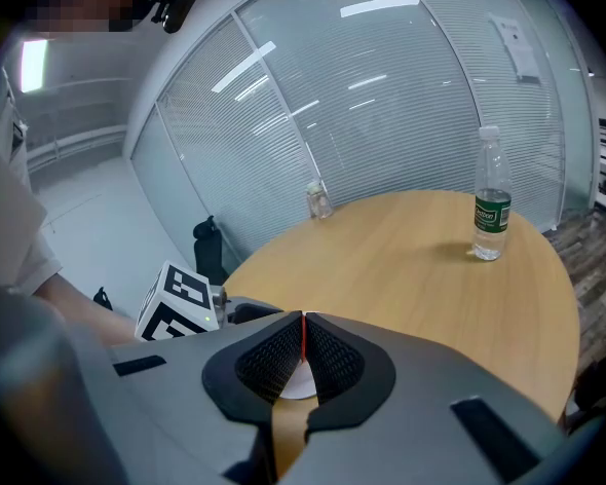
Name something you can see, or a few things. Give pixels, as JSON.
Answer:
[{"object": "water bottle", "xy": [491, 212]}]

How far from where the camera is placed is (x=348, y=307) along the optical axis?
0.880ft

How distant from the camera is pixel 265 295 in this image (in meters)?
0.411

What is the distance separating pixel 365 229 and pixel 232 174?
3.323 ft

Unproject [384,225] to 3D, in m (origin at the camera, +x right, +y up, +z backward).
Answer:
(0.255, 0.051, -0.450)

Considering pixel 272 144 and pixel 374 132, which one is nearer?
pixel 374 132

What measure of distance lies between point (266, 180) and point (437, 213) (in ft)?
3.123

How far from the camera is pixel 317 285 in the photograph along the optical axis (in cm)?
36.0

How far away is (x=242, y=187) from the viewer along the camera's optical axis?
1.063 m

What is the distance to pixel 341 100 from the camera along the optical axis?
626 millimetres

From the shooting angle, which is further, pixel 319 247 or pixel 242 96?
pixel 242 96

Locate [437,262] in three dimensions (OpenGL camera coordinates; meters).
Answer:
(0.261, -0.042, -0.247)

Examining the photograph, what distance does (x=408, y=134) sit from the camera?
616mm

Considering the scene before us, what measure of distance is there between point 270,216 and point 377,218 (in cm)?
79.8

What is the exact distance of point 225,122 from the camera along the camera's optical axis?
0.836 metres

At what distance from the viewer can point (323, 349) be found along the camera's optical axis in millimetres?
84

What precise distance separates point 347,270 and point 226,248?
1392 millimetres

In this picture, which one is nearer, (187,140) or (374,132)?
(374,132)
